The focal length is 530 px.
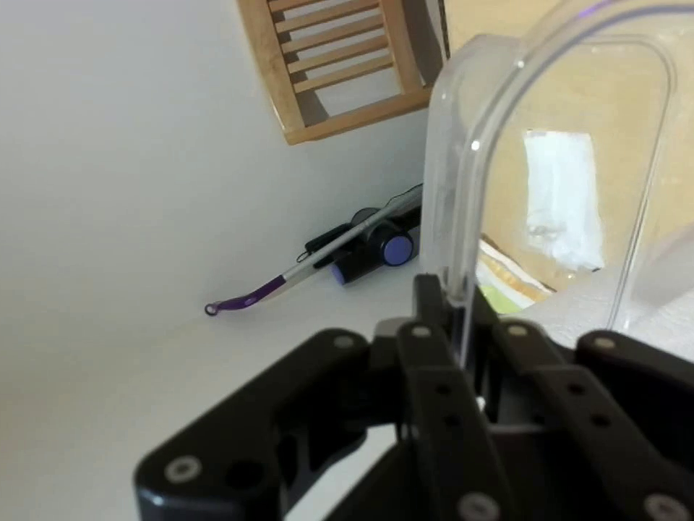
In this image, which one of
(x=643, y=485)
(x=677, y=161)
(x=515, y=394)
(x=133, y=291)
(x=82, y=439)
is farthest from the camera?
(x=133, y=291)

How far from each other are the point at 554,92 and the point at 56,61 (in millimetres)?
986

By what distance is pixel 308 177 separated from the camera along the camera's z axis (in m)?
1.370

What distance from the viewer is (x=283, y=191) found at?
1.365 metres

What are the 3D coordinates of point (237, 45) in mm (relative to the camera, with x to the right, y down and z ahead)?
(-244, -481, 1189)

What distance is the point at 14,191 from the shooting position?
114.1 cm

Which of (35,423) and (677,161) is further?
(35,423)

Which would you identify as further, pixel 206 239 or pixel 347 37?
pixel 206 239

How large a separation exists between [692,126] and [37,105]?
115.2cm

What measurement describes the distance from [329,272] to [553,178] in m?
0.890

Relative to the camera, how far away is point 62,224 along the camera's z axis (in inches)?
47.49

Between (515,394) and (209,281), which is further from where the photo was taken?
(209,281)

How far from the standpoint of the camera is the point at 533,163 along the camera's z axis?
0.631 meters

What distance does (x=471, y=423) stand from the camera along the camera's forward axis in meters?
0.088

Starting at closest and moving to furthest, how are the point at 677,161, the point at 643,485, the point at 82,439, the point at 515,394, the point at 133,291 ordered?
the point at 643,485 → the point at 515,394 → the point at 677,161 → the point at 82,439 → the point at 133,291

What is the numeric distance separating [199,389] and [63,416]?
0.342m

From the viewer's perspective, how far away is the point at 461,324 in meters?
0.151

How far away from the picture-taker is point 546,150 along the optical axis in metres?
0.602

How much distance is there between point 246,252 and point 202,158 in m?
0.272

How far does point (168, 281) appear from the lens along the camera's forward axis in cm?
135.7

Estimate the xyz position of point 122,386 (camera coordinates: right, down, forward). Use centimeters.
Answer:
(-54.9, 30.7, 130.3)

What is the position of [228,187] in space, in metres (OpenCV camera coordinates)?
(-0.291, -0.181, 1.309)

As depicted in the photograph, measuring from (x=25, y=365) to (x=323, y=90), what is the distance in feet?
3.246
